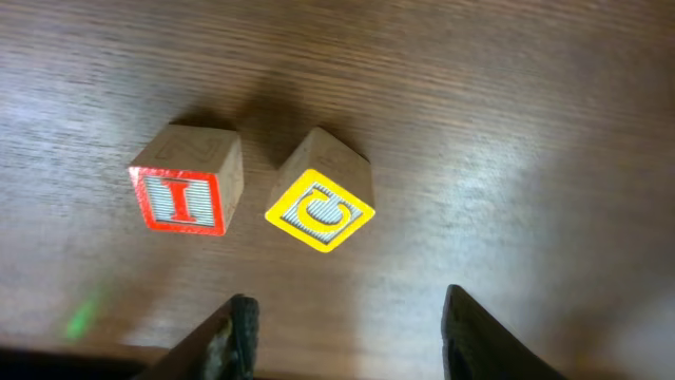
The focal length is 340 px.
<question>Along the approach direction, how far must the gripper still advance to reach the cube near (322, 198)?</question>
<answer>34 mm.</answer>
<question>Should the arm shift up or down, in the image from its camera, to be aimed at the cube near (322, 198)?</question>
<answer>Up.</answer>
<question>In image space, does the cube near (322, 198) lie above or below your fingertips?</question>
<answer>Above.</answer>
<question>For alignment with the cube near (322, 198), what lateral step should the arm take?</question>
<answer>Left 5 mm.</answer>
